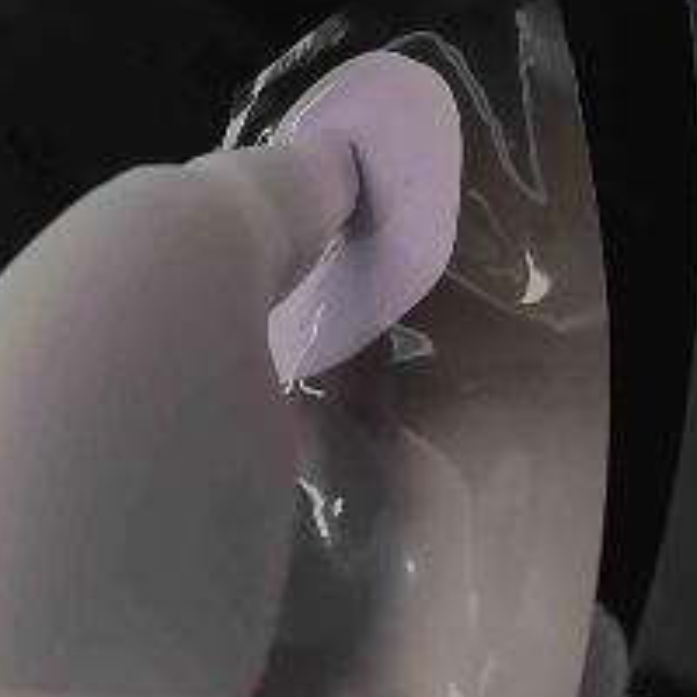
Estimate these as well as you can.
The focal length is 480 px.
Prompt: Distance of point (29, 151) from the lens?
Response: 672 millimetres

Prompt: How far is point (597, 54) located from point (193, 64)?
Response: 685 millimetres

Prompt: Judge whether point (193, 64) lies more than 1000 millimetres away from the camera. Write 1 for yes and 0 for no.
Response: 0

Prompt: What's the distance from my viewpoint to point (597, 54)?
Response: 685 millimetres

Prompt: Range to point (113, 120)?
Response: 680 millimetres

